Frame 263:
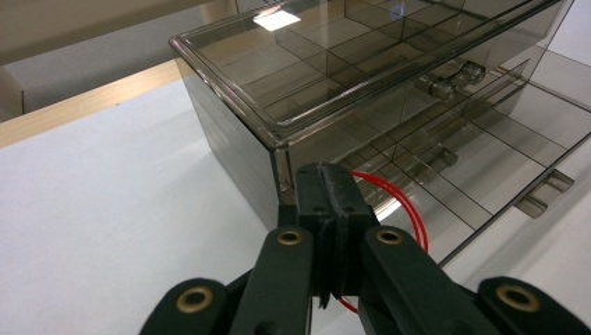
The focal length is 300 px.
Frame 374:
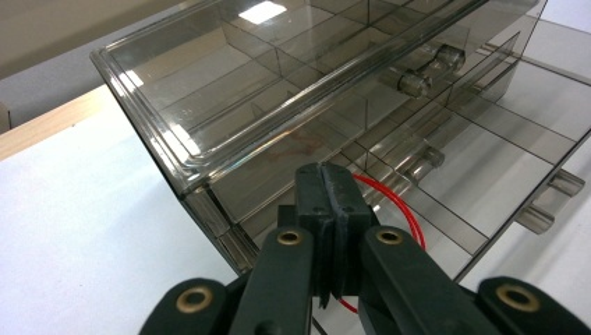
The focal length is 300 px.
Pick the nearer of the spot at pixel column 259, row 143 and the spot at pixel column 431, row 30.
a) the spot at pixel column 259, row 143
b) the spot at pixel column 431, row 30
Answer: a)
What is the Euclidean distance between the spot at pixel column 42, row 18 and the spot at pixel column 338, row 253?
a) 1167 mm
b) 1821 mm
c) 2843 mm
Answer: b)
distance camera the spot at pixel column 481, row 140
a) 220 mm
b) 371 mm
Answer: a)
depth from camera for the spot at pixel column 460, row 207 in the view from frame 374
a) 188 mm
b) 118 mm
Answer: a)
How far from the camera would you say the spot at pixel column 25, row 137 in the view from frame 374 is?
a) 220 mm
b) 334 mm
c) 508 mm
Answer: b)
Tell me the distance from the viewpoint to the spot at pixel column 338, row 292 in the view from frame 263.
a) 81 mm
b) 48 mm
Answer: a)
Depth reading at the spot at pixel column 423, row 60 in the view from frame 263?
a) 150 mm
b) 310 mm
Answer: a)
